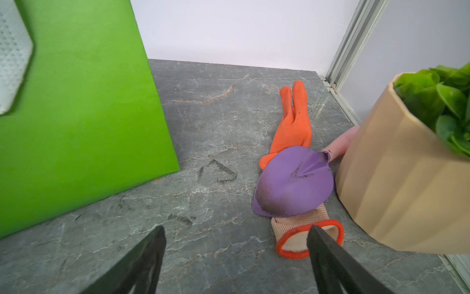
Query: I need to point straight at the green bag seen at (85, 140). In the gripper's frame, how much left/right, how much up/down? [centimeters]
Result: left: 12.5 cm / up: 2.9 cm
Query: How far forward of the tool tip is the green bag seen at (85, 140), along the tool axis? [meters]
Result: 0.058 m
